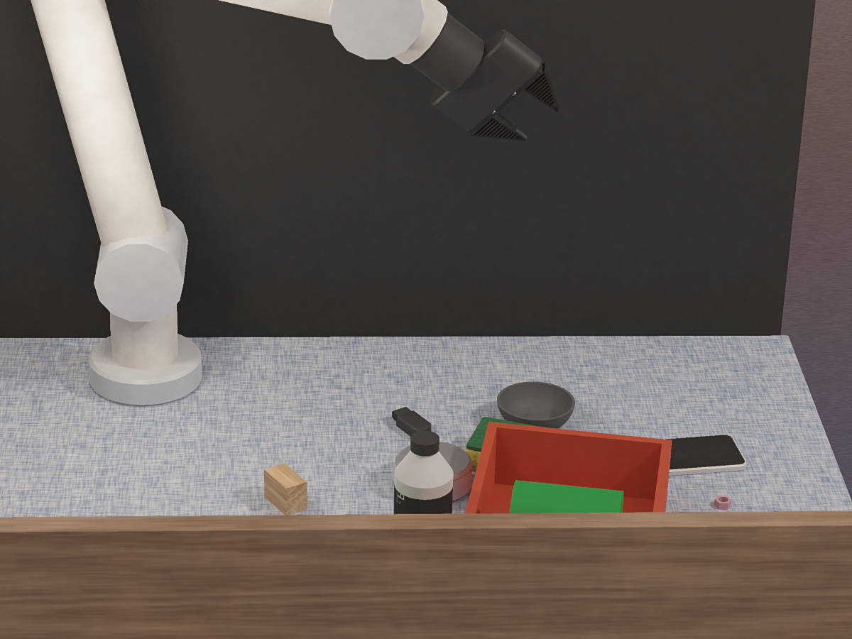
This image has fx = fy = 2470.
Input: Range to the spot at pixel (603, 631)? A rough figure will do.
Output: About 1.8 meters
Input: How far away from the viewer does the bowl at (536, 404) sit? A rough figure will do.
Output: About 2.9 meters
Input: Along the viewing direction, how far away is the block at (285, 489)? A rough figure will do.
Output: About 2.6 meters
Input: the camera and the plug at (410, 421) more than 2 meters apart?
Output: Yes
